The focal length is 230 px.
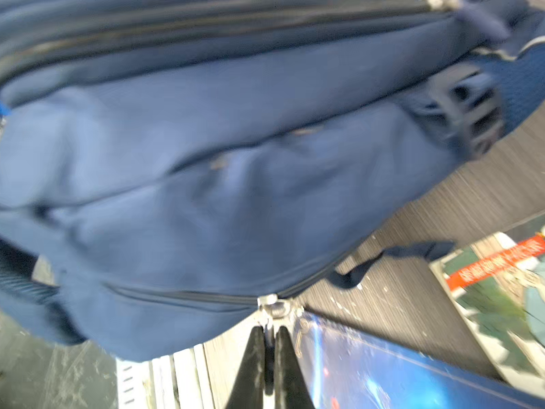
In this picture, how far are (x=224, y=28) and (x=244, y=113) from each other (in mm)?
23

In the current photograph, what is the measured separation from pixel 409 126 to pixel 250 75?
0.065m

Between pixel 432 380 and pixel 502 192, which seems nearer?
pixel 432 380

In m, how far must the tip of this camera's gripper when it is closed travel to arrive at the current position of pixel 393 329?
0.179

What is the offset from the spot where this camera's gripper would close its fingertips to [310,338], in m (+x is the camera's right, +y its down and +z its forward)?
(0.040, 0.078, 0.140)

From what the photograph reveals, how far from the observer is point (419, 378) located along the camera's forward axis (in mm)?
186

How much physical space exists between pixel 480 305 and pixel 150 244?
10.44 inches

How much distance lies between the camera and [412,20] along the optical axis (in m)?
0.092

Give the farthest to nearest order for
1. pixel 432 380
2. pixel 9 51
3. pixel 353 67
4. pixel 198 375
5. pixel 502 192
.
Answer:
1. pixel 198 375
2. pixel 502 192
3. pixel 432 380
4. pixel 353 67
5. pixel 9 51

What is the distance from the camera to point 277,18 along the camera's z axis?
0.227ft

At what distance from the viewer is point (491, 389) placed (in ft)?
0.541

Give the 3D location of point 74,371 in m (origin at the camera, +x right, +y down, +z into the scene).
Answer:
(-0.278, 0.220, 0.322)

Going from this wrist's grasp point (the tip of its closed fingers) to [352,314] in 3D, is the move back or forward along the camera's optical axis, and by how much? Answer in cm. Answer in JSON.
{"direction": "forward", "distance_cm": 13.9}

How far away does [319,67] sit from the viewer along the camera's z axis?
7.7cm

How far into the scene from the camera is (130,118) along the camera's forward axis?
2.72 inches

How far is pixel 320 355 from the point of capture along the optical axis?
0.746 ft

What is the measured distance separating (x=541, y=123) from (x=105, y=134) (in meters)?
0.357

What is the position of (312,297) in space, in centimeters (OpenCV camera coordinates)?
(4.3, 9.5, 25.0)

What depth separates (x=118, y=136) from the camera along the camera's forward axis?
0.211 ft

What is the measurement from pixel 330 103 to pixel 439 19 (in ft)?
0.219

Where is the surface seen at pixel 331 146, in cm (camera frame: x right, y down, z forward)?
(2.0, -1.8, 7.7)

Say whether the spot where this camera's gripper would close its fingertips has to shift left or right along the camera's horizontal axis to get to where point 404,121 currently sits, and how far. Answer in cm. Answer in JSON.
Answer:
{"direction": "right", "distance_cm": 5.3}

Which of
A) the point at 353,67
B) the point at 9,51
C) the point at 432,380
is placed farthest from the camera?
the point at 432,380

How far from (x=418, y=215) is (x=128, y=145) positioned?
262mm

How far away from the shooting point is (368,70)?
0.085 m

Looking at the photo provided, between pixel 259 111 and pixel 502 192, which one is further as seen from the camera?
pixel 502 192

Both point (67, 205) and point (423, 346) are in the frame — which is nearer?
point (67, 205)
